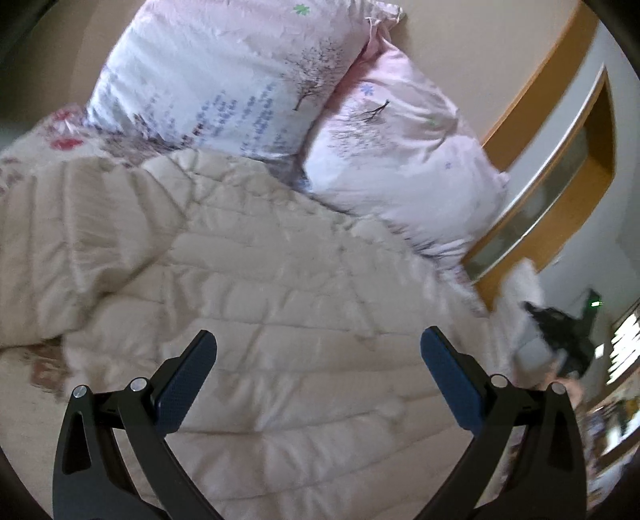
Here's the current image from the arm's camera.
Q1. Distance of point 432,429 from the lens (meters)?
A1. 0.191 meters

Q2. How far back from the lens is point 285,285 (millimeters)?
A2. 233 millimeters

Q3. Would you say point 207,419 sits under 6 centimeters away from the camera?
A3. Nope

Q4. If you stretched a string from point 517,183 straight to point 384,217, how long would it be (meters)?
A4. 0.635 meters

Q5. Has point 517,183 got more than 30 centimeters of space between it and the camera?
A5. Yep

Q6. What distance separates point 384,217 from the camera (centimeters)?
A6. 43.6 centimeters

